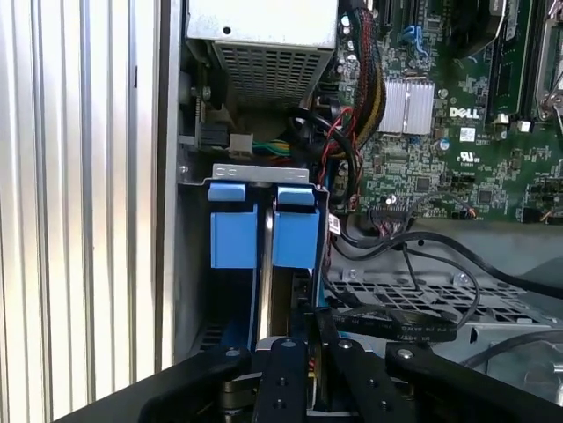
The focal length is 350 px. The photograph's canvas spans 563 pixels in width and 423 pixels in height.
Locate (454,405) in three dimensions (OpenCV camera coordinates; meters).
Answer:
(0.043, 0.046, 0.085)

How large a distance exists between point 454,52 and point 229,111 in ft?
0.639

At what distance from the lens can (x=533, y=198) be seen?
0.315 m

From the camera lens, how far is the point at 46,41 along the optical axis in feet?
0.944

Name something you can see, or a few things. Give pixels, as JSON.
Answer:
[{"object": "flat black disk wire", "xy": [400, 329]}]

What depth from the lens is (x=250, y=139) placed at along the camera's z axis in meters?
0.210

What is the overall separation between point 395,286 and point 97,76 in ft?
1.035

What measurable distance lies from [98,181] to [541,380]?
34.4 centimetres

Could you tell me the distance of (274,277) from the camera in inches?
6.73

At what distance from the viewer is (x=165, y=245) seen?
0.146m

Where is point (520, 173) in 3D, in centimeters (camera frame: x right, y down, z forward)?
(21.6, -3.9, 31.1)

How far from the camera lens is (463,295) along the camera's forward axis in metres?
0.292

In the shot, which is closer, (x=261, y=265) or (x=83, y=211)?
(x=261, y=265)

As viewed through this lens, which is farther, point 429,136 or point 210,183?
point 429,136

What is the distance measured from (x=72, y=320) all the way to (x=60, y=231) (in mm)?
81

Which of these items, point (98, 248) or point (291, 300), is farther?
point (98, 248)

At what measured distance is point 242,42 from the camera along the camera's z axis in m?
0.145

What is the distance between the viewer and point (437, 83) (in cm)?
29.5
